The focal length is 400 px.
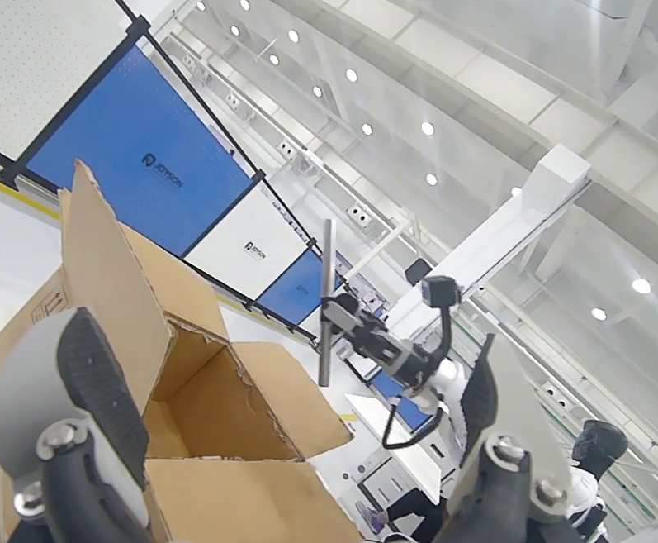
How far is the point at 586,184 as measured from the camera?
25.612 feet

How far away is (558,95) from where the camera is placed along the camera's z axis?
27.221ft

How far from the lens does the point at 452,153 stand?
976.2 cm

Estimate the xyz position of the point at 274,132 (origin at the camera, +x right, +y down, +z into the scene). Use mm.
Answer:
(-1344, -3418, 10066)

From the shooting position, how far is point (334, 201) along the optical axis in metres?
10.085

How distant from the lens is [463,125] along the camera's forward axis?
9.590 metres

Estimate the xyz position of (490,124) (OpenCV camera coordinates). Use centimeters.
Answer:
(346.3, -314.4, 912.5)

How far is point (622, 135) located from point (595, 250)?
2.238 metres

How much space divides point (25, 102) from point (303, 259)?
333.8 centimetres

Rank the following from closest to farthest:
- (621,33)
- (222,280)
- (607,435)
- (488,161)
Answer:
(607,435) < (222,280) < (621,33) < (488,161)

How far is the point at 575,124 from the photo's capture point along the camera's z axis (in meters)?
8.008

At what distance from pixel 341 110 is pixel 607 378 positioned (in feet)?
29.750

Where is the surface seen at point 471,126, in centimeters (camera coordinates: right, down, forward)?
(320.4, -324.2, 955.4)

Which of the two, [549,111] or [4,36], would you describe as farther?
[549,111]

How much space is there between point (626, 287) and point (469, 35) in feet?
20.294

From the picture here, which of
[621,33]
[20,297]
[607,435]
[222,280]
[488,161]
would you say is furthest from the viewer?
[488,161]

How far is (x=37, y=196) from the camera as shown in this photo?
92.00 inches

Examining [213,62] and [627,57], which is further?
[213,62]

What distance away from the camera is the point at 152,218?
3.031 m

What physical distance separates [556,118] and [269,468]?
9.395 meters

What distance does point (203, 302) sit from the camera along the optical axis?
2.000 feet

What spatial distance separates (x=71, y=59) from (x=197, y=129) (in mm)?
903

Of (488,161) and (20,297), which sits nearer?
(20,297)
